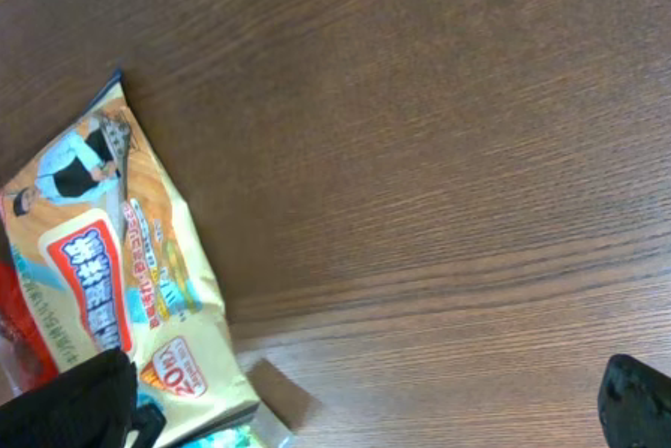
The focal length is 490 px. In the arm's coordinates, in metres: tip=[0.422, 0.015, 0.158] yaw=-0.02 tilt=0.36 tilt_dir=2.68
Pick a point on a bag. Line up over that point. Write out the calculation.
Bag: pixel (117, 291)
Where the gripper would land: (473, 185)
Gap right in the picture ≈ -0.204 m
Gap up in the picture ≈ -0.076 m
Picture right, in the arm's axes = (cos(yaw), sin(yaw)) = (cos(-0.02), sin(-0.02)) = (1.000, -0.020)
Picture up, in the arm's axes = (-sin(yaw), cos(yaw)) = (0.020, 1.000)
Move = gap right · picture right + gap up · picture up = -0.204 · (1.000, -0.020) + (-0.076) · (0.020, 1.000) = (-0.206, -0.072) m
New position = tip + move = (0.422, 0.015) + (-0.206, -0.072) = (0.216, -0.057) m
Distance to move = √((-0.206)² + (-0.072)²) = 0.218 m
Already lined up (within 0.02 m)? 0.218 ≥ 0.02, so no
